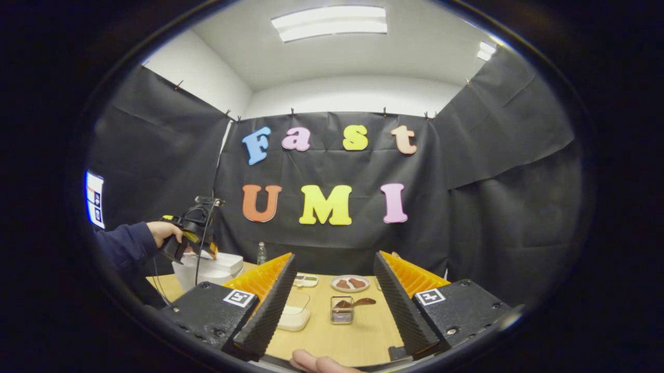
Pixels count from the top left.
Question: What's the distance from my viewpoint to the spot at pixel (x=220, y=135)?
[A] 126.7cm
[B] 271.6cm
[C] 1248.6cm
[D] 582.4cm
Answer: [A] 126.7cm

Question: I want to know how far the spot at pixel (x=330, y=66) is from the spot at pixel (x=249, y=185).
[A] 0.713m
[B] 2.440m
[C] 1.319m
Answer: [B] 2.440m

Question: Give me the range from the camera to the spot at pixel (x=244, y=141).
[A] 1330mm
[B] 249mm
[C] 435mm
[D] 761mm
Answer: [A] 1330mm

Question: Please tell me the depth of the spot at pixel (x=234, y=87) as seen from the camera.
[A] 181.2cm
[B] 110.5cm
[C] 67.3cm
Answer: [A] 181.2cm

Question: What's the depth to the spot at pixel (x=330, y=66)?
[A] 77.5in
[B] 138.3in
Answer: [A] 77.5in

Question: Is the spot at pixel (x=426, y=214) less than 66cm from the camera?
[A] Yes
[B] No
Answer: [B] No

